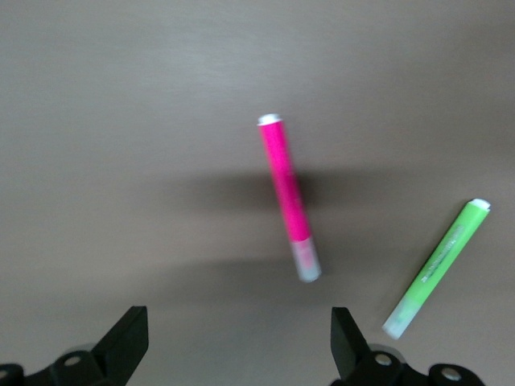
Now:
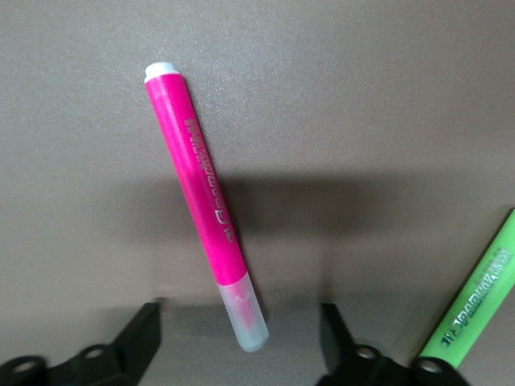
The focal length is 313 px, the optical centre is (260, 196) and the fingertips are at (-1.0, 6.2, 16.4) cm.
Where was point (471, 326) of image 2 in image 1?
[439, 268]
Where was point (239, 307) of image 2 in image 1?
[303, 255]
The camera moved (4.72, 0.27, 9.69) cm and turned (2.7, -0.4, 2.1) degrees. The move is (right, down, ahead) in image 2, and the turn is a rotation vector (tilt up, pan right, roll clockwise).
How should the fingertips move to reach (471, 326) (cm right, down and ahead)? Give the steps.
In image 1: (439, 268)
Lens distortion: small
Corrected for the turn = (439, 268) rotated by (-2.7, 0.4, -2.1) degrees = (447, 277)
Disparity in y = 277 - 326 = -49 px
Pixels from centre = 277 - 196 = 81 px
Depth = (focal length * move down - pixels from centre * move ahead) / disparity = (313 * 0.27 - 81 * 9.69) / (-49) = (84.51 - 784.89) / (-49) = -700.38 / (-49) = 14.3 cm
Right of the camera: about 9.8 cm
Down from the camera: about 6.0 cm
Offset = (right, down, depth) - fingertips = (9.8, 6.0, 14.3) - (-1.0, 6.2, 16.4) = (10.8, -0.2, -2.1) cm
Is that point where the fingertips would close? no
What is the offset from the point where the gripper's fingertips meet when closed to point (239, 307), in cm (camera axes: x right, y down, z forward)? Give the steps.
In image 1: (303, 255)
Lens distortion: small
Corrected for the turn = (303, 255) rotated by (-2.7, 0.4, -2.1) degrees = (308, 269)
Disparity in x = 308 - 239 = 69 px
Pixels from centre = 308 - 260 = 48 px
Depth = (focal length * move right - pixels from centre * move ahead) / disparity = (313 * 4.72 - 48 * 9.69) / 69 = (1477.36 - 465.12) / 69 = 1012.24 / 69 = 14.7 cm
Right of the camera = (x - centre x) * depth / focal length = (239 - 260) * 14.7 / 313 = -1.0 cm
Down from the camera = (y - centre y) * depth / focal length = (307 - 196) * 14.7 / 313 = 5.2 cm
Offset = (right, down, depth) - fingertips = (-1.0, 5.2, 14.7) - (-1.0, 6.2, 16.4) = (0.0, -1.0, -1.7) cm
Is that point where the fingertips would close? maybe
